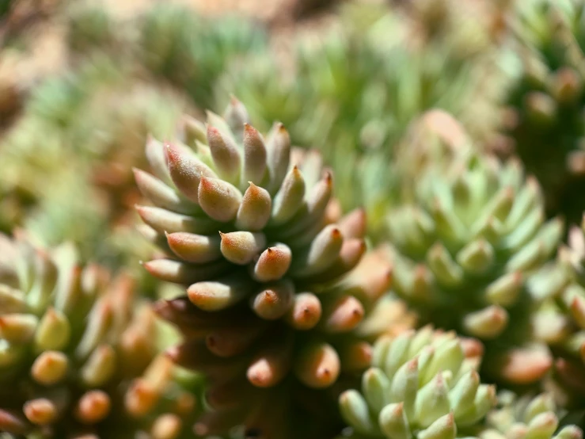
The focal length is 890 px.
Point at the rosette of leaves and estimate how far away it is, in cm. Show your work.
Pixel: (472, 247)
Edges: (469, 334), (476, 154)
Size in the image = √((476 - 469)² + (334 - 154)²) = 180 px
Real size ≈ 4.5 cm
Depth = focal length × real size / size in the image = 890 × 4.5 / 180 = 22.2 cm
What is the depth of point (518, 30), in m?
0.248
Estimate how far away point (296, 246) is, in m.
0.202
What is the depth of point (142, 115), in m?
0.296
